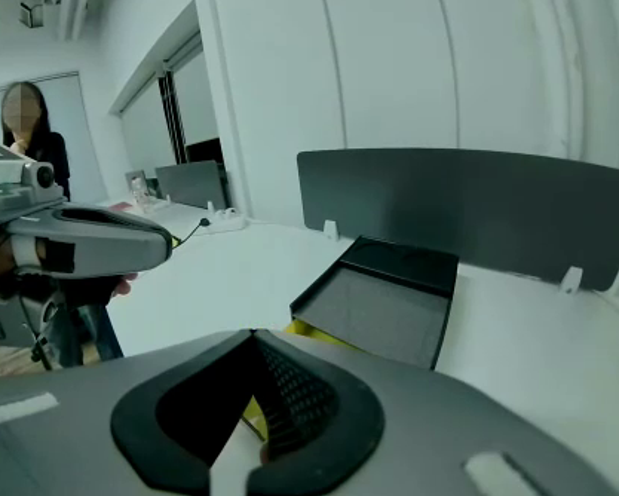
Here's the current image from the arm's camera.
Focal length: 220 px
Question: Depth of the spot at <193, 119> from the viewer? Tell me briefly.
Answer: The camera depth at the spot at <193, 119> is 119.4 centimetres.

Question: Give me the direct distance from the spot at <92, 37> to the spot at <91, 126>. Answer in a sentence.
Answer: The distance from the spot at <92, 37> to the spot at <91, 126> is 117.5 centimetres.

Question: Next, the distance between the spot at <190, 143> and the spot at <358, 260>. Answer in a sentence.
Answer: Measured point to point, the spot at <190, 143> and the spot at <358, 260> are 148.3 centimetres apart.

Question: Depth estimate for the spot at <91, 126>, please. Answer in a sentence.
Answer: The estimated depth of the spot at <91, 126> from the camera is 151.3 centimetres.

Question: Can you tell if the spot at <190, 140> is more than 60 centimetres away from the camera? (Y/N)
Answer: Y

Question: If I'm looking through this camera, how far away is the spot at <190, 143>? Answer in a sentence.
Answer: The spot at <190, 143> lies at roughly 131.7 centimetres from the camera.

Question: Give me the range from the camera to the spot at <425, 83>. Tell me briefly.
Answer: The camera depth at the spot at <425, 83> is 45.4 centimetres.

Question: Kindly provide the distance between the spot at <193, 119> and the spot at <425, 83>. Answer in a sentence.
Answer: The distance from the spot at <193, 119> to the spot at <425, 83> is 136.2 centimetres.

